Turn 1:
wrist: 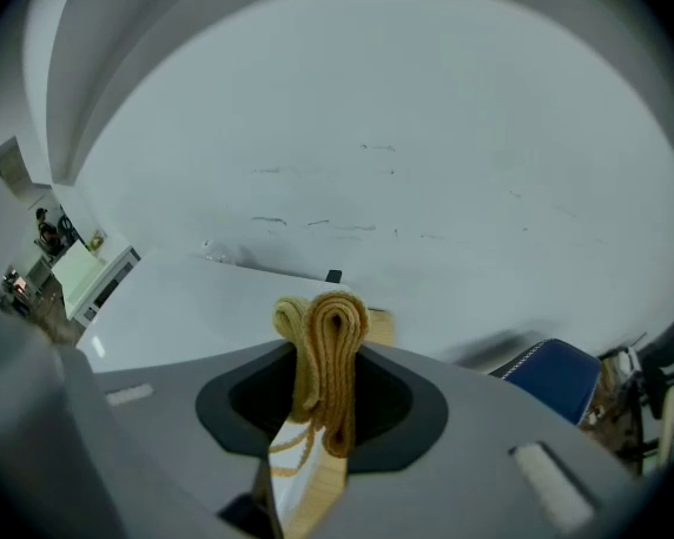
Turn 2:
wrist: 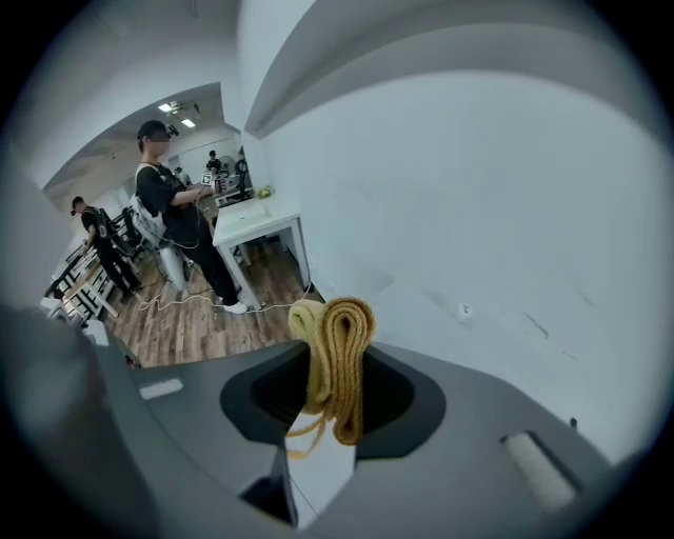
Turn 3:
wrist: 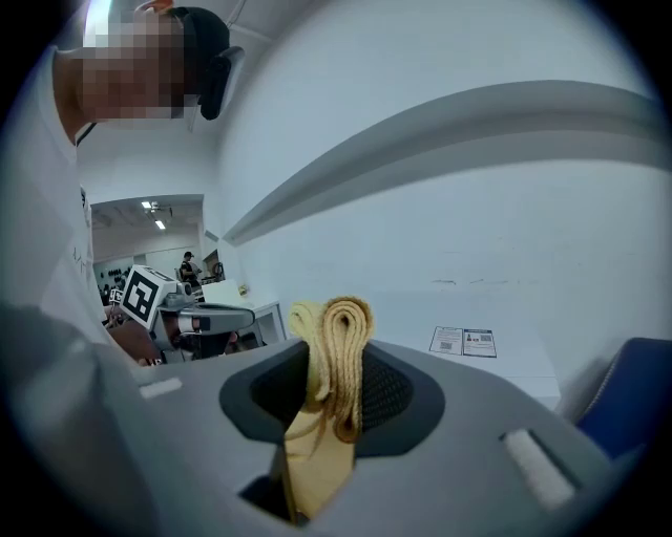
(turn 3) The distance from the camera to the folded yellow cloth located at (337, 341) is 8.1 centimeters.
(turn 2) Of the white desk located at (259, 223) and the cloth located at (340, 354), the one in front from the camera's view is the cloth.
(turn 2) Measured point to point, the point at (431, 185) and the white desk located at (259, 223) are 105.5 centimeters apart.
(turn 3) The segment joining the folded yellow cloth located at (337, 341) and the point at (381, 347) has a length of 2.6 centimeters.
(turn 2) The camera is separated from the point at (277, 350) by 7.7 centimeters.
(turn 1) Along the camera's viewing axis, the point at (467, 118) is 14.7 centimeters out.
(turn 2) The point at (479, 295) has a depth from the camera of 25.9 centimeters.
